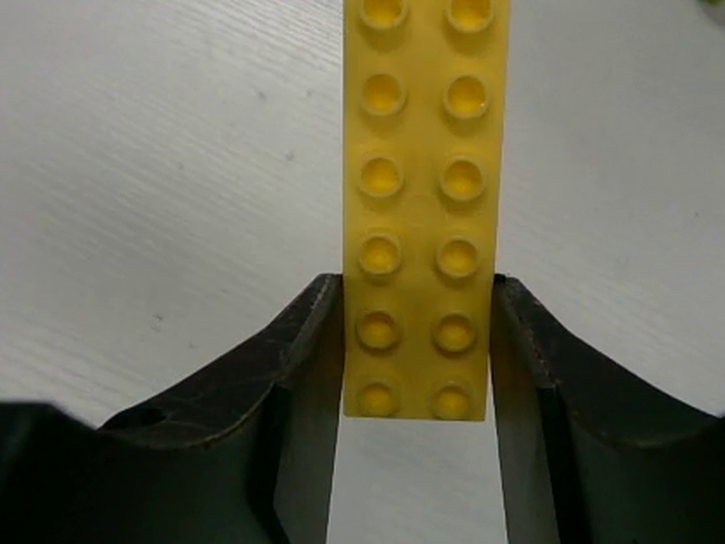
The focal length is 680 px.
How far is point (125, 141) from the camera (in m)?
0.25
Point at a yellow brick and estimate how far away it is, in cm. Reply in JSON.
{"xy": [424, 25], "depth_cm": 12.8}
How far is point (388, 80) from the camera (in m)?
0.13
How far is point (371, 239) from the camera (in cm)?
13.7
